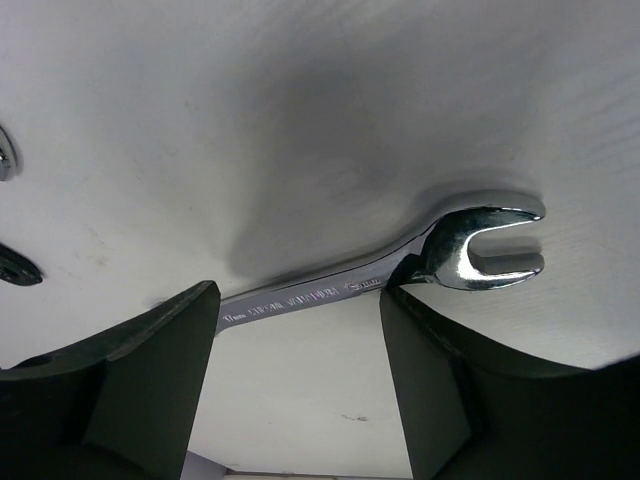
camera distance: point (428,414) less than point (205,312)? (Y/N)
Y.

What distance separates point (63,20) from the camera in inches? Just the number.
3.7

Which is the far one, point (384,189) or point (342,447)?
point (342,447)

Say the depth of point (579,55). Answer in inches. Just the number.
3.1

How far does the camera sit from point (409,218) in inches? Just the number.
4.7

What's the straight distance from point (63,20) over to point (409,218) in inches? Just the number.
4.1

